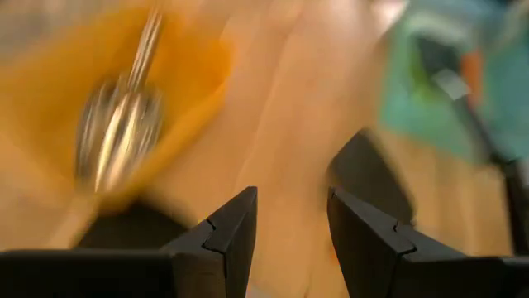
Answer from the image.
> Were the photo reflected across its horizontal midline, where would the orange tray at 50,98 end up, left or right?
left
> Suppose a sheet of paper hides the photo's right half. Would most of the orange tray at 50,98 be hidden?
no
